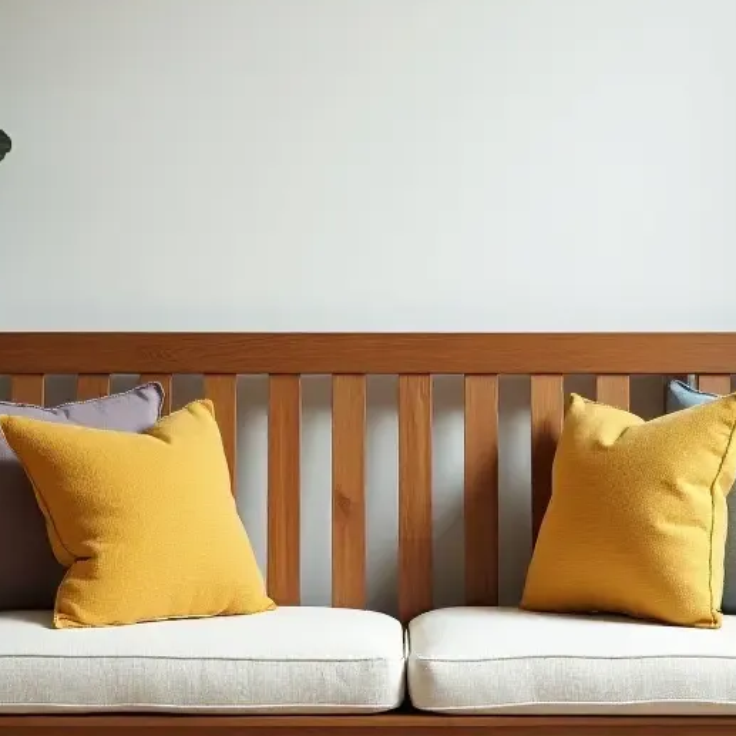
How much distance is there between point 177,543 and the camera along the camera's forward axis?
2497mm

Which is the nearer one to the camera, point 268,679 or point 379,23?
point 268,679

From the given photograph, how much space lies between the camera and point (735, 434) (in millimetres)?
2535

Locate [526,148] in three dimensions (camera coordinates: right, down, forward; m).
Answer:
(0.30, -0.42, 2.94)

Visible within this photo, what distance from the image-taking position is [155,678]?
2329mm

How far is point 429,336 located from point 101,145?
29.0 inches

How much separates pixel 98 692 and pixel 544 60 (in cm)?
145

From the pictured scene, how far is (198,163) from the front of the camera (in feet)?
9.70

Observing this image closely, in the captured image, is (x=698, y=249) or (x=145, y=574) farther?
(x=698, y=249)

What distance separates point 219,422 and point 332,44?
755mm

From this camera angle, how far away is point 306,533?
9.71ft

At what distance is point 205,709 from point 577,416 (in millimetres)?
817

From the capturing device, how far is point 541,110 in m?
2.94

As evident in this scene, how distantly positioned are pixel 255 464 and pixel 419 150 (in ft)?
2.24

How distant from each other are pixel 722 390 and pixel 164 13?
4.21ft

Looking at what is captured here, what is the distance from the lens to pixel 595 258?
2935 mm

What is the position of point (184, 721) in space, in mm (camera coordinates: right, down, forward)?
(-280, 539, 2345)

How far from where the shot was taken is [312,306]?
116 inches

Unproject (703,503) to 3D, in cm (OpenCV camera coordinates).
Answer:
(55, 22, 250)

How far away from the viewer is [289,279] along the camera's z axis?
2954 mm

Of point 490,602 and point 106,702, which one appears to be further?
point 490,602
